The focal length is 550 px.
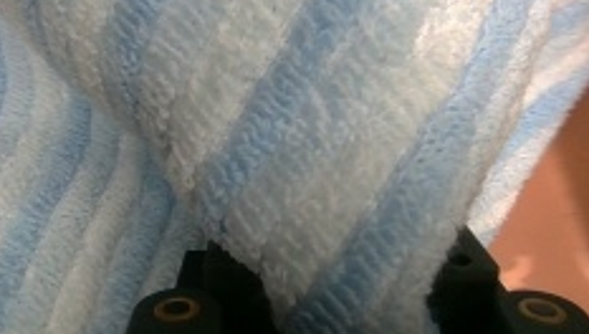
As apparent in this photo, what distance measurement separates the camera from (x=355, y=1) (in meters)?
0.068

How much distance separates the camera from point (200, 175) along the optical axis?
2.92 inches

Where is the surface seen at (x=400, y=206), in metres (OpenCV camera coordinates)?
(0.014, 0.005, 0.070)

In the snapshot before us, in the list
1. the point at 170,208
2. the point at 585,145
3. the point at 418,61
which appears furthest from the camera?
the point at 585,145

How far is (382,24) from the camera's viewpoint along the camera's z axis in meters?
0.069

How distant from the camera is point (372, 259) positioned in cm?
7.1

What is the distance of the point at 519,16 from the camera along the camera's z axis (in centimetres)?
7.5

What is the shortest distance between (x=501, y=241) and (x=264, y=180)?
114 mm

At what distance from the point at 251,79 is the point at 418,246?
0.030m

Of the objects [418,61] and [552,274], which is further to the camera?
[552,274]

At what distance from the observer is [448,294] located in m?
0.075

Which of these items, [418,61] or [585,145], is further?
[585,145]

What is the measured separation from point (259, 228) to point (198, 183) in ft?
0.034

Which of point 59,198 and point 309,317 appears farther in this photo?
point 59,198

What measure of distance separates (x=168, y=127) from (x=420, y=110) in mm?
34

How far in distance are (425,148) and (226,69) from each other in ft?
0.090

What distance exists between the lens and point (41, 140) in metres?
0.105

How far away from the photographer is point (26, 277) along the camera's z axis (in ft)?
0.328

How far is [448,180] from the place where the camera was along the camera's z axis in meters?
0.072

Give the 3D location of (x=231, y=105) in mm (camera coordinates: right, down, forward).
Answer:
(-8, -8, 72)

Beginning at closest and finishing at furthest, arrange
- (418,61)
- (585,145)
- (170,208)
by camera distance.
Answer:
(418,61), (170,208), (585,145)

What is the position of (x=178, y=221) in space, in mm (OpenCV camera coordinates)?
(-21, 10, 100)
